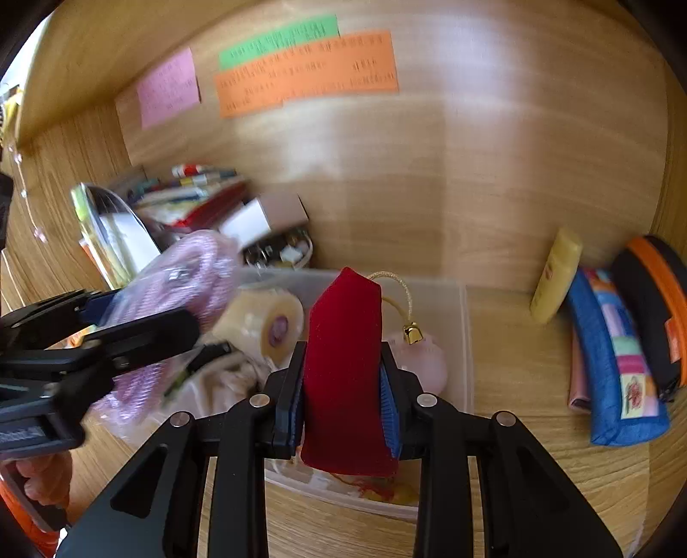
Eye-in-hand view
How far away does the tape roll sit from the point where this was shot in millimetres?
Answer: ~192 mm
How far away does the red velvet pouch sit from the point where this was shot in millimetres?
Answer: ~95 mm
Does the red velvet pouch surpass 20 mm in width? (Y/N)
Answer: Y
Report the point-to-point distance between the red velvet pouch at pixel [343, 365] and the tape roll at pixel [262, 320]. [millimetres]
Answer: ~114 mm
